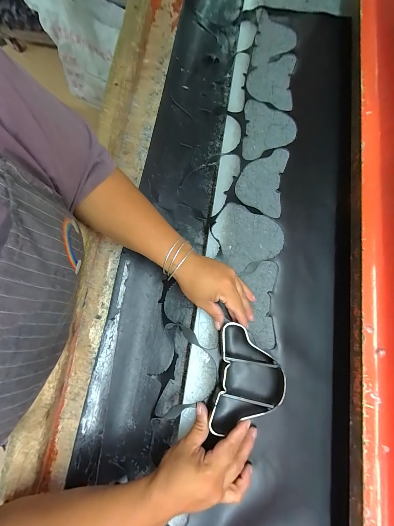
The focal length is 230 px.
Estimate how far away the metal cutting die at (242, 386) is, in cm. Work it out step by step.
Edge pixels: (237, 323), (221, 437)
Physical span ≈ 16.6 cm
Apparent span = √((237 - 221)² + (437 - 323)²) = 115 px
Distance = focal length · physical span / apparent span = 230 · 16.6 / 115 = 33.2 cm
